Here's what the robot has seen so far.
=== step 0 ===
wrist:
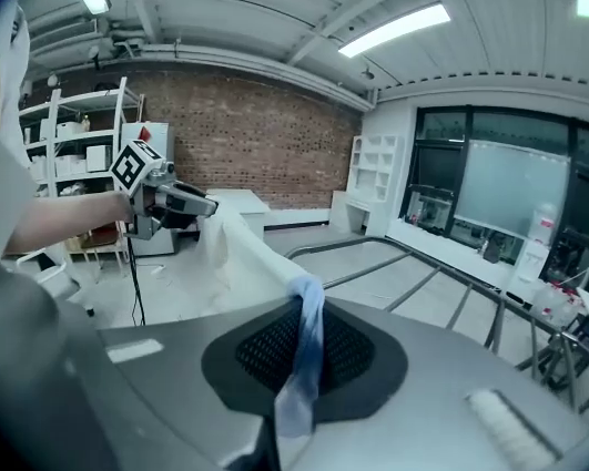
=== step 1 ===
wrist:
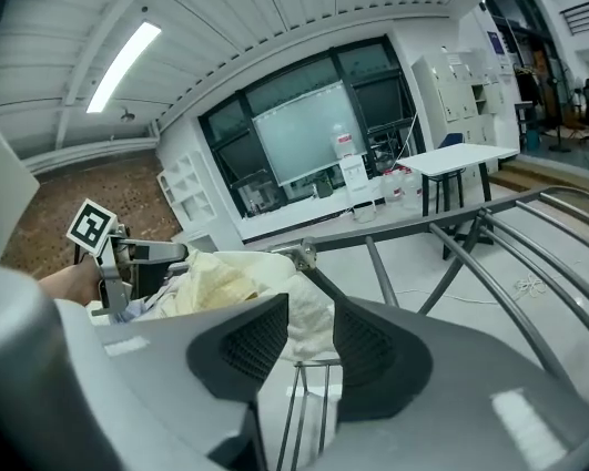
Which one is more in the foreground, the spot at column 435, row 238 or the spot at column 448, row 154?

the spot at column 448, row 154

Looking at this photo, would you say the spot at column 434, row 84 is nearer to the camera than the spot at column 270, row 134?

yes

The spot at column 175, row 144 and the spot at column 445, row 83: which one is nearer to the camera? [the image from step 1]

the spot at column 445, row 83

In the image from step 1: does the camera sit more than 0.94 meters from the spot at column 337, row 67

yes

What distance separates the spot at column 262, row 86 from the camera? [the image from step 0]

about 1.92 meters

